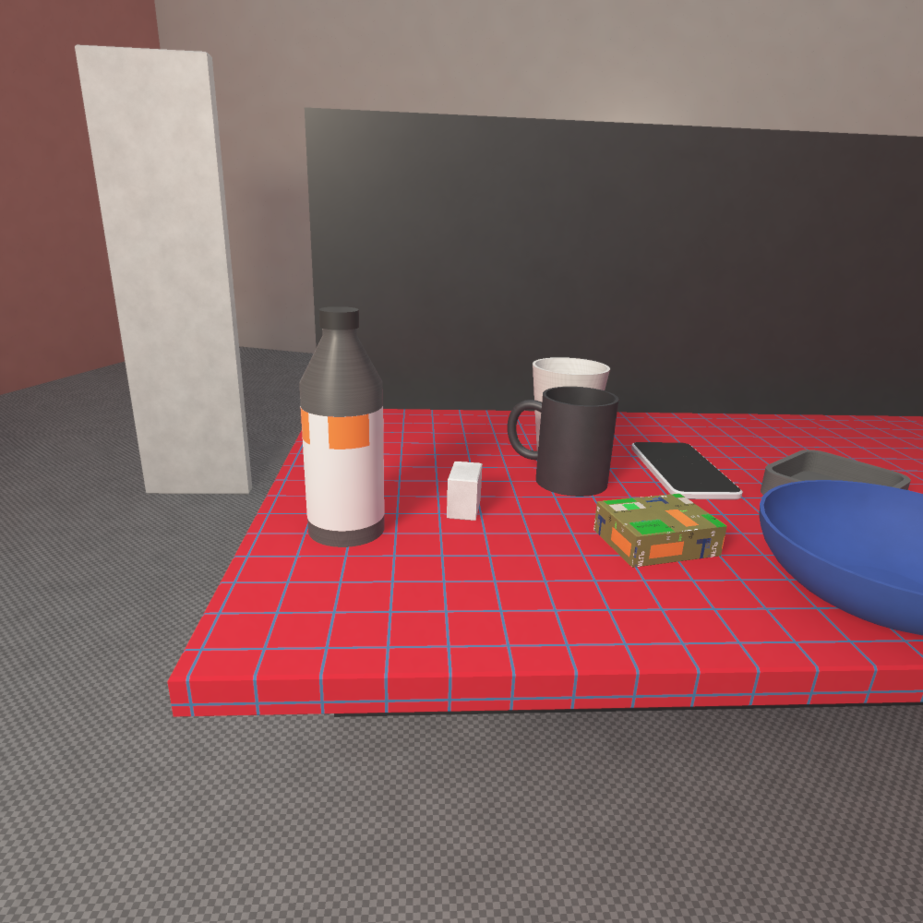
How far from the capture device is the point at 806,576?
436 millimetres

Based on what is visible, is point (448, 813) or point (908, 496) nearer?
point (908, 496)

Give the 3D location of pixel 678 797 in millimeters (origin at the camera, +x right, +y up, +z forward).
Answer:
(372, -575, 1091)

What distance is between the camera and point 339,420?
1.585 ft

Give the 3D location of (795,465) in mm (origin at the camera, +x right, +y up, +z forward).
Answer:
(363, -5, 693)

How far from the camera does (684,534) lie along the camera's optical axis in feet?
1.672

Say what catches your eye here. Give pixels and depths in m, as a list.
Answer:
- bottle [342,436]: 0.488 m
- block [464,490]: 0.565 m

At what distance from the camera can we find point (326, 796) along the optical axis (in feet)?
3.507

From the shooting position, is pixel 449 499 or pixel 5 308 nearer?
pixel 449 499

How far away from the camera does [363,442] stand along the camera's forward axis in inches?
19.55

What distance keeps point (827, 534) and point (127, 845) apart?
1.068 m

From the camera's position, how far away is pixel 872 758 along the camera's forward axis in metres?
1.185

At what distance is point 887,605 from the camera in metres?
0.396

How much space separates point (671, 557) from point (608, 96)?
3526 millimetres

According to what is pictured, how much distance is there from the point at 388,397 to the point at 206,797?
73.0 cm

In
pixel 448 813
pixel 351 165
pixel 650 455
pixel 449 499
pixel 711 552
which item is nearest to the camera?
pixel 711 552

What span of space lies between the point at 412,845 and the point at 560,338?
0.823 meters

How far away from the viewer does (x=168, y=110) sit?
174.6 centimetres
